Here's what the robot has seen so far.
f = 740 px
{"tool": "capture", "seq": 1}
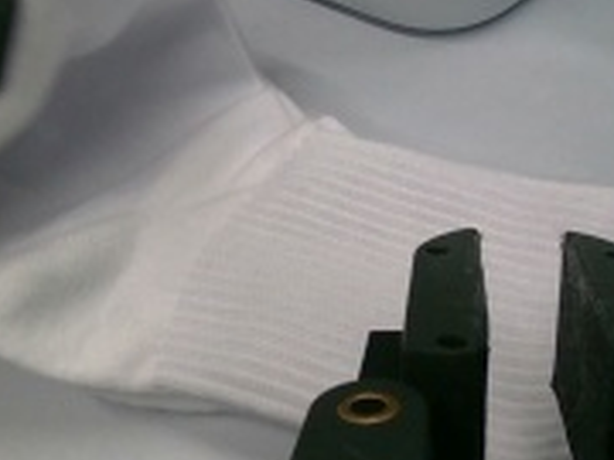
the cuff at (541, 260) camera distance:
15 cm
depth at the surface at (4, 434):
17 cm
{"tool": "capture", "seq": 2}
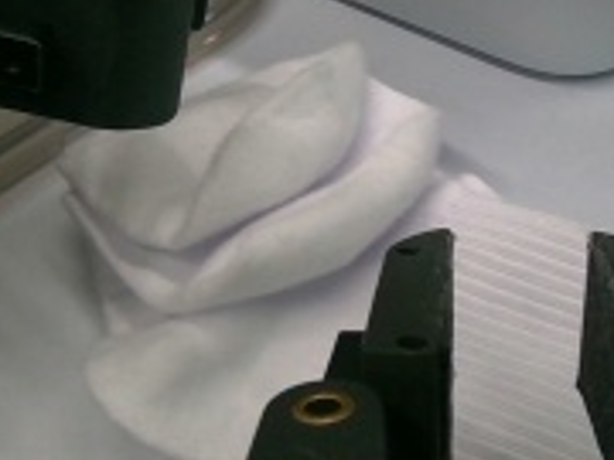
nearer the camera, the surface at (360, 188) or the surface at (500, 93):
the surface at (360, 188)
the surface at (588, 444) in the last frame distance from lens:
13 cm
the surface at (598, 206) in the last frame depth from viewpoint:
17 cm
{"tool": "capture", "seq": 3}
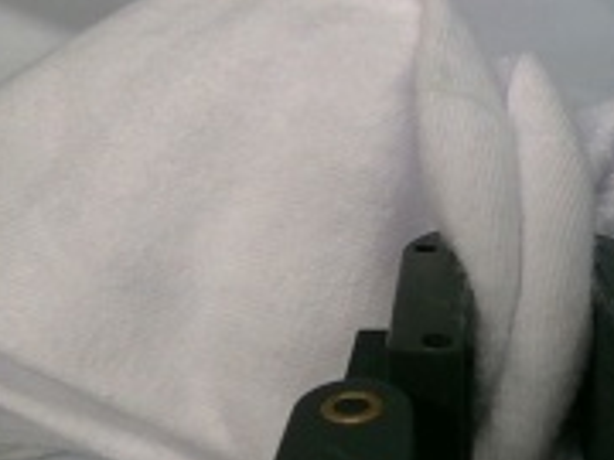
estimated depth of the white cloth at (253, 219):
10 cm
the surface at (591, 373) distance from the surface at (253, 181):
5 cm
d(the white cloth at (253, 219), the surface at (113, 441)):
3 cm
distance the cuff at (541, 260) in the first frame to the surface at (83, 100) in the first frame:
11 cm
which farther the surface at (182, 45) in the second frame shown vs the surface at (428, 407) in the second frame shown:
the surface at (182, 45) in the second frame shown
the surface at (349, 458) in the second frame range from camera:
6 cm
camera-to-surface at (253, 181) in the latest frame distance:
11 cm
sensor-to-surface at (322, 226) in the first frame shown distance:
17 cm
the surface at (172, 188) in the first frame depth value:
19 cm
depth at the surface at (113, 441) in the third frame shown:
10 cm
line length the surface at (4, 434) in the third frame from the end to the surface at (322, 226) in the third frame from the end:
8 cm
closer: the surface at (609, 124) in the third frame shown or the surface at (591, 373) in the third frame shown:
the surface at (591, 373) in the third frame shown
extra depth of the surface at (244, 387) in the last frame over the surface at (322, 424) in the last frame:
3 cm
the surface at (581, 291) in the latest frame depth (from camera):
8 cm
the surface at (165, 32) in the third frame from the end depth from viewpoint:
19 cm
